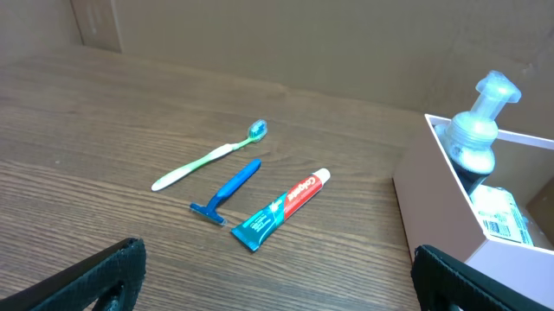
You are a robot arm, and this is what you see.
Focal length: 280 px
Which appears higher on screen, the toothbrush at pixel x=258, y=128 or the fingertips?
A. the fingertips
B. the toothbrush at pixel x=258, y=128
B
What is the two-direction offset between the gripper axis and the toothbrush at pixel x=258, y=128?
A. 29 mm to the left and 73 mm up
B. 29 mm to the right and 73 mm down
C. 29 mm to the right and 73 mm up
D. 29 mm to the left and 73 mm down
D
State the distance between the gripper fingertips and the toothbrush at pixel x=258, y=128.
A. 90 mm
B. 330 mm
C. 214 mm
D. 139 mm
B
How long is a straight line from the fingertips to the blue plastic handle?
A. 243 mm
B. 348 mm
A
